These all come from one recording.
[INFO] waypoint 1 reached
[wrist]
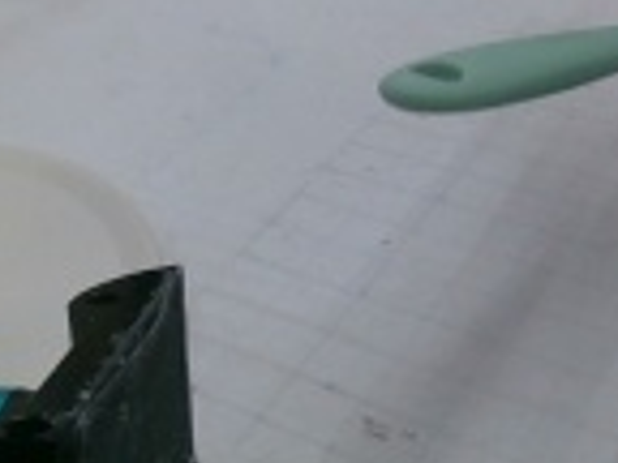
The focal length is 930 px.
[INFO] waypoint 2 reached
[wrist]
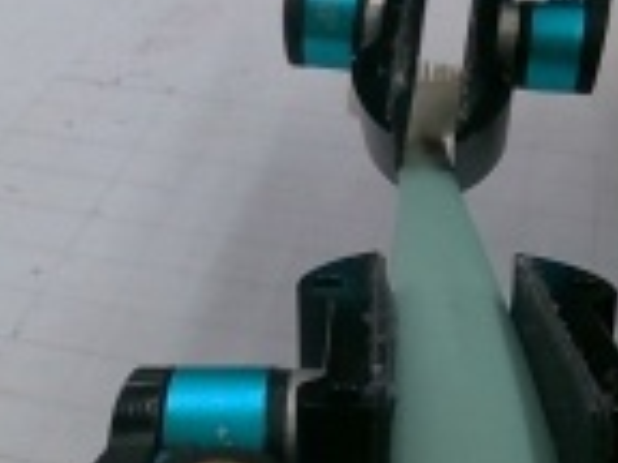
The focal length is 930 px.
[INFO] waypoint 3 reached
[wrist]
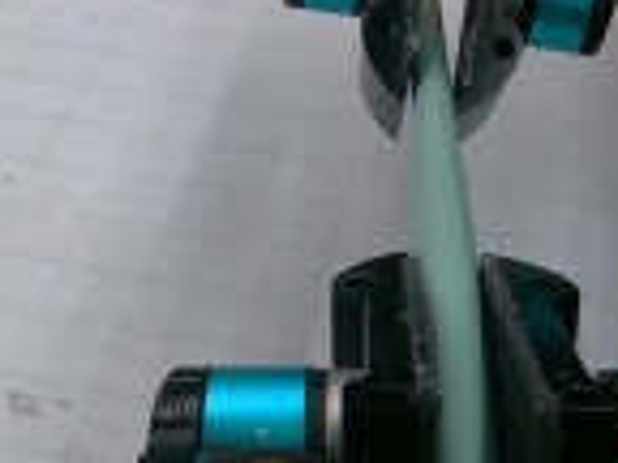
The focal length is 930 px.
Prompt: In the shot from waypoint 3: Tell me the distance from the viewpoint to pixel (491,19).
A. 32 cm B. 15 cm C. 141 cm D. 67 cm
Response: B. 15 cm

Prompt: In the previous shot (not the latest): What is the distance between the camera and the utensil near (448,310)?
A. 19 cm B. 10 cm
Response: B. 10 cm

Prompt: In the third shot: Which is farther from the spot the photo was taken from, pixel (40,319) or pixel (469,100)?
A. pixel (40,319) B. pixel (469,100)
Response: A. pixel (40,319)

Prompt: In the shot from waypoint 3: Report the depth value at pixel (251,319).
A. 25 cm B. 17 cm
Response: A. 25 cm

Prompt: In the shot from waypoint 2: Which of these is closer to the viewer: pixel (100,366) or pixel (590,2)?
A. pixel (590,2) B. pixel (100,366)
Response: A. pixel (590,2)

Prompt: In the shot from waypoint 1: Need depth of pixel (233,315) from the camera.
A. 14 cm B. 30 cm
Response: B. 30 cm

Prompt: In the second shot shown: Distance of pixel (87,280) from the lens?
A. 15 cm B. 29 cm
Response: B. 29 cm

